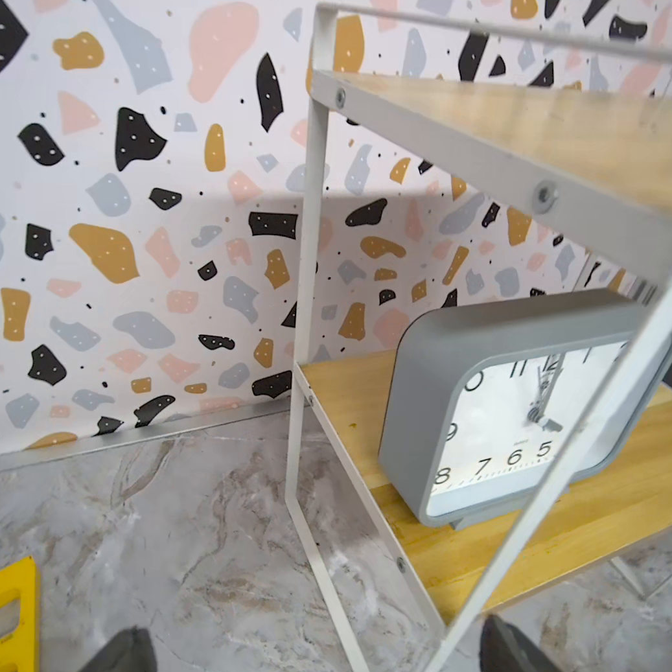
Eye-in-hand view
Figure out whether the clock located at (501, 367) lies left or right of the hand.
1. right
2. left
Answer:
1
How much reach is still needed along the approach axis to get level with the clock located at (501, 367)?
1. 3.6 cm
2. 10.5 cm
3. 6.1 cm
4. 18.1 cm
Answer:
2
